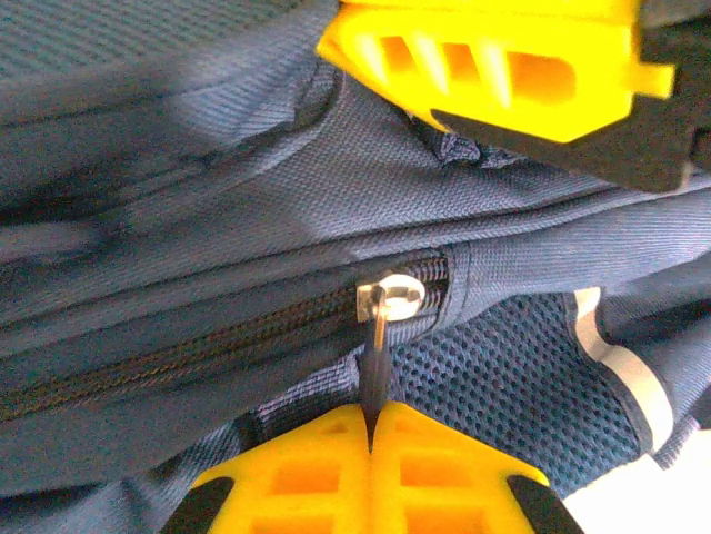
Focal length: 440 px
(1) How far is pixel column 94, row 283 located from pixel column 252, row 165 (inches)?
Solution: distance from pixel column 94, row 283 to pixel column 252, row 165 is roughly 1.4 in
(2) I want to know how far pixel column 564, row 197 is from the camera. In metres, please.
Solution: Relative to the camera, pixel column 564, row 197 sits at a depth of 0.095 m.
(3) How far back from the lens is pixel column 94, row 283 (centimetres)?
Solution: The distance between the lens and pixel column 94, row 283 is 8.0 cm.
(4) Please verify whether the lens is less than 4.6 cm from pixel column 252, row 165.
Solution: No
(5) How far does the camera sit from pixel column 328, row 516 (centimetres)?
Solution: Pixel column 328, row 516 sits 5.6 cm from the camera.
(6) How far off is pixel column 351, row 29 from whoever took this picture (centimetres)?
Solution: Pixel column 351, row 29 has a depth from the camera of 6.4 cm.
